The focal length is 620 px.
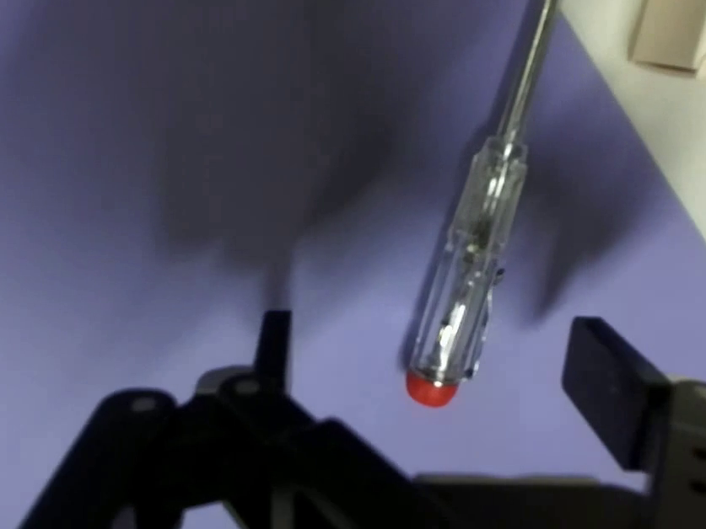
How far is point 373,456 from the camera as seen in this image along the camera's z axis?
9.3cm

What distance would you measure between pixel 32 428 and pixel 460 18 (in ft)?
0.540

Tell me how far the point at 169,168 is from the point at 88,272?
37mm

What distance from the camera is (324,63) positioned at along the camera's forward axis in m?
0.152

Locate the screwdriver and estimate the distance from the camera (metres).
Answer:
(468,277), 0.171 metres

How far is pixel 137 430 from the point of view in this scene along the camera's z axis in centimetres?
10.2

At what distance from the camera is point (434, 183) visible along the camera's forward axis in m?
0.167

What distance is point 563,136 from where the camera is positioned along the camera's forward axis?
0.168m

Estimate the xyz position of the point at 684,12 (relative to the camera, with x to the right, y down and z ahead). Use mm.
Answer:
(74, -57, 144)

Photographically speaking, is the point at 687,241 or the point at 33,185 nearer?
the point at 33,185

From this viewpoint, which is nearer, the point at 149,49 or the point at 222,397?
the point at 222,397

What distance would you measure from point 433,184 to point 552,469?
0.358 feet

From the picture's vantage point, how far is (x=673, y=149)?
0.174 metres

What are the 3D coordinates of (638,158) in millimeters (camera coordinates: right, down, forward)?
(78, -29, 173)

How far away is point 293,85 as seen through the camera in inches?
6.03

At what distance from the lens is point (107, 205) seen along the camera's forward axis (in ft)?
0.516

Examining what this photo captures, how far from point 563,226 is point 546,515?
0.103 meters

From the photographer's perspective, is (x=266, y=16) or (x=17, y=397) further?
(x=17, y=397)
